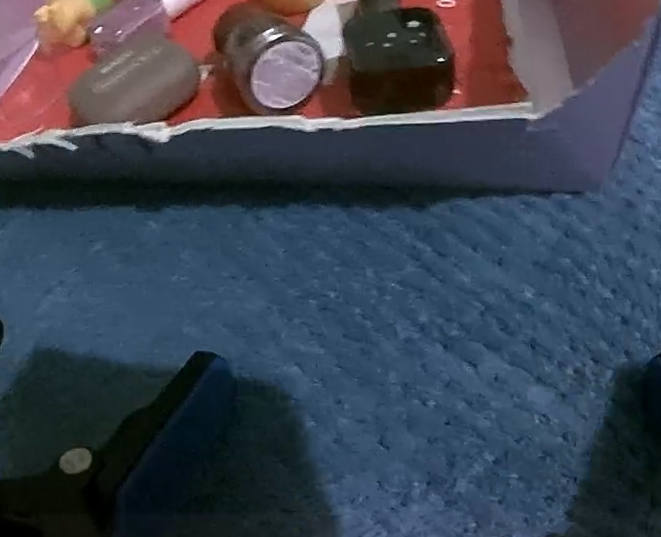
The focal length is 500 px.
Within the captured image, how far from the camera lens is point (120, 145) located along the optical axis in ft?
0.408

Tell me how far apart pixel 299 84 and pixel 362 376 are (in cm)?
9.8

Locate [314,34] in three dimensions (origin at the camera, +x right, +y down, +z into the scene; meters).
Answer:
(-0.010, -0.096, 0.189)

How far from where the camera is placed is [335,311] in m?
0.126

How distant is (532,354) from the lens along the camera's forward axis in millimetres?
110

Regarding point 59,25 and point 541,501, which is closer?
point 541,501

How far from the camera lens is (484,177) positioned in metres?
0.127

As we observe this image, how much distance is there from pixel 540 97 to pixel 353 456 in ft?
0.415

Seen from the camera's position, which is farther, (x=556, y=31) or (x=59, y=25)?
(x=59, y=25)

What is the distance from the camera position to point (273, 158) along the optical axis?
0.416ft

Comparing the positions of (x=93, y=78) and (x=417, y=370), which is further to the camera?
(x=93, y=78)

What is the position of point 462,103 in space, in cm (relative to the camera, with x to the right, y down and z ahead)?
(4.2, -5.4, 15.3)

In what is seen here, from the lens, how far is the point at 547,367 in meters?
0.108

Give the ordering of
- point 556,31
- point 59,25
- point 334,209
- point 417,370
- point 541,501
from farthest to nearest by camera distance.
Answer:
point 59,25 → point 556,31 → point 334,209 → point 417,370 → point 541,501

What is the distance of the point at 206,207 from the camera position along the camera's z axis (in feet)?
0.498

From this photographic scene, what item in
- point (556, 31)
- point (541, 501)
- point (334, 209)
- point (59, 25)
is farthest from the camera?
point (59, 25)

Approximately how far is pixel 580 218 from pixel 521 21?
9.8 cm

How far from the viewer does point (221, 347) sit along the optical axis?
12.7 centimetres

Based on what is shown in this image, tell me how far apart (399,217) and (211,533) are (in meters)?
0.097

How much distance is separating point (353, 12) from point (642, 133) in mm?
130

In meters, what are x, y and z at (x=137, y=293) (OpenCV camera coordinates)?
(-0.058, 0.009, 0.141)

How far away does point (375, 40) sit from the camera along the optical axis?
0.146 meters
